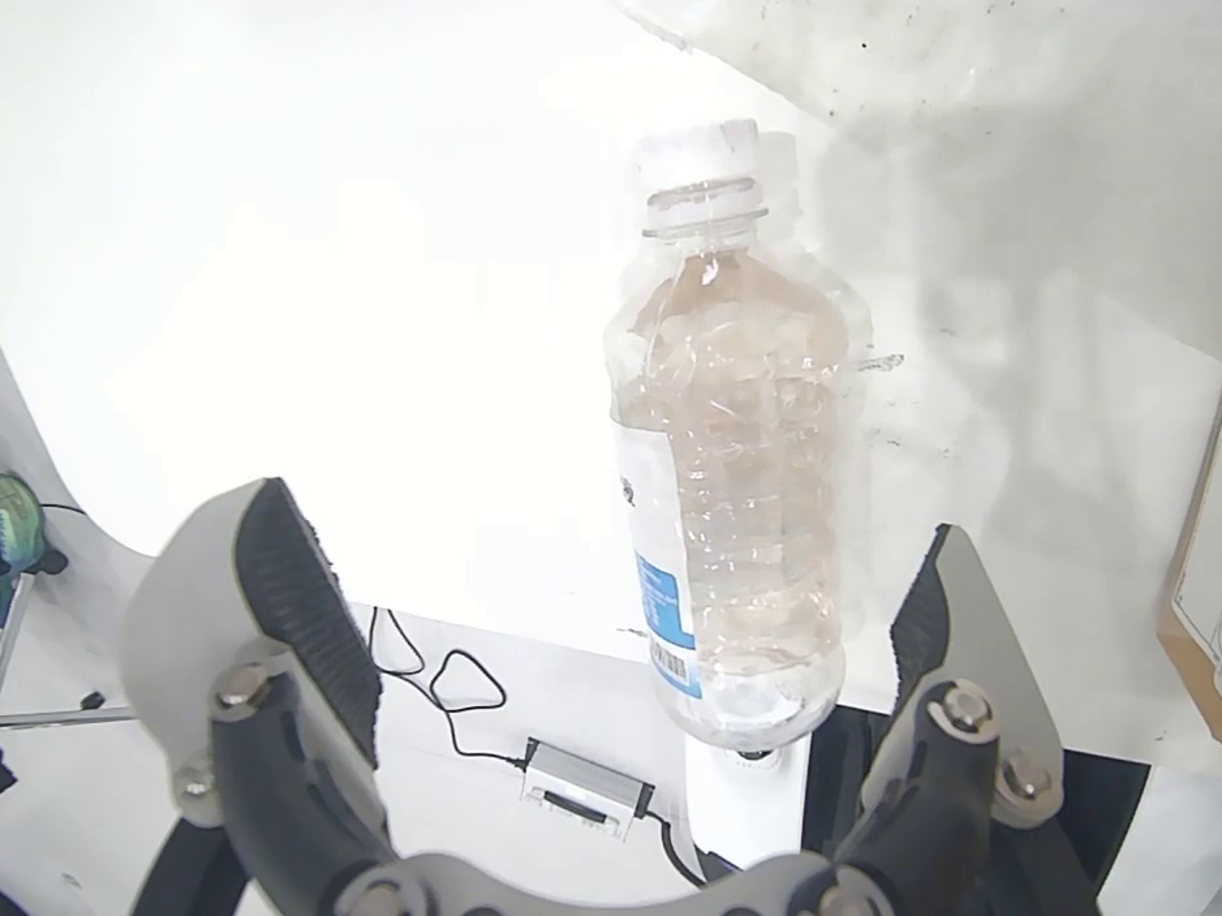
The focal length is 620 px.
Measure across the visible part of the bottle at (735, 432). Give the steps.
Real span: about 19.0 cm
Opposite edges: (704, 127), (769, 748)
Span in pixels = sqrt((769 - 704)^2 + (748 - 127)^2) = 624 px
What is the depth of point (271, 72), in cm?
20.2
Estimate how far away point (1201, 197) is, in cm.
14.9
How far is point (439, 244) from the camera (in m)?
0.216
